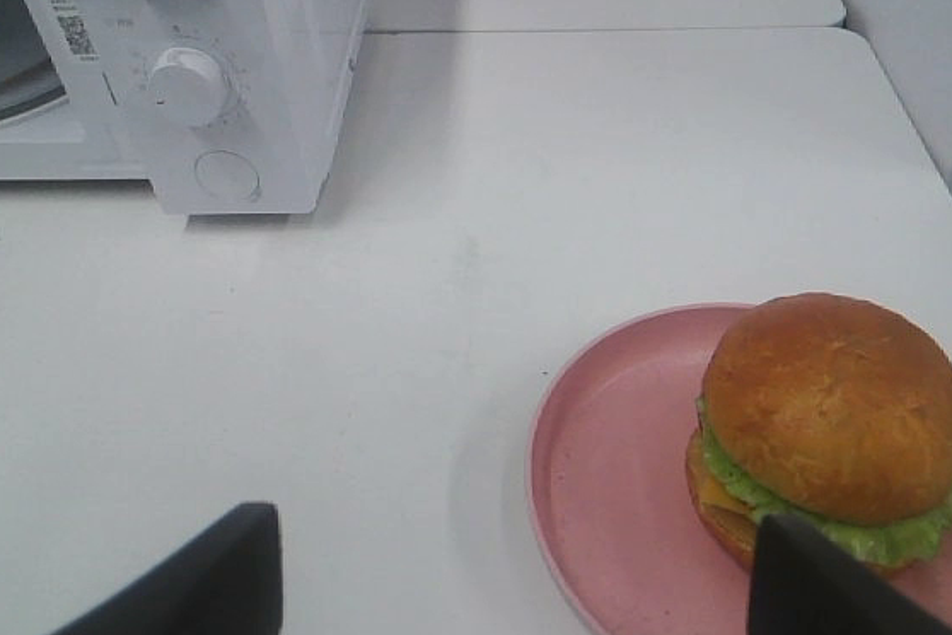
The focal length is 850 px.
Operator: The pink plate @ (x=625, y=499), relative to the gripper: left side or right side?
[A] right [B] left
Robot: [A] right
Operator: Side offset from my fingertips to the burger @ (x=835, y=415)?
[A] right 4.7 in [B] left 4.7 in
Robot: [A] right 4.7 in
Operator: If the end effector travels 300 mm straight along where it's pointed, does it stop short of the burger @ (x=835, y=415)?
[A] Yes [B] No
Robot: [B] No
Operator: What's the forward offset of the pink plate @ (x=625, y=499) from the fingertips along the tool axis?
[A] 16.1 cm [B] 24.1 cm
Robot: [B] 24.1 cm
